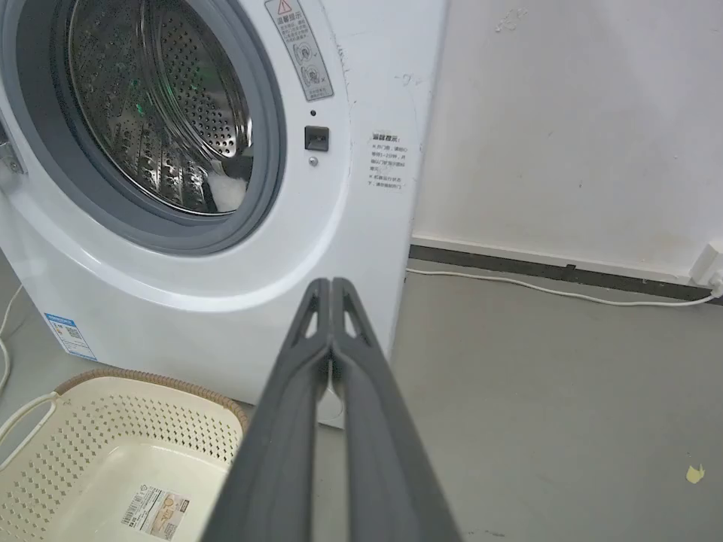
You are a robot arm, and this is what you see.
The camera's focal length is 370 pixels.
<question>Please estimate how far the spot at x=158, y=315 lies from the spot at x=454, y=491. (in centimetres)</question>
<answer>50.9 centimetres</answer>
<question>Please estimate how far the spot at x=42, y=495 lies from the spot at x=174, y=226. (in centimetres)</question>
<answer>40.7 centimetres</answer>
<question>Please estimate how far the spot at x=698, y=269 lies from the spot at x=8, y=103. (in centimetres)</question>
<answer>128.3 centimetres</answer>
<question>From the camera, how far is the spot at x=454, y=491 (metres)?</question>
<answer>0.558 metres</answer>
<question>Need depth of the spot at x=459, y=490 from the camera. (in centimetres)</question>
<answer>55.8 centimetres</answer>
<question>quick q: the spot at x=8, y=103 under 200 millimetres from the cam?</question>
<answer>no</answer>
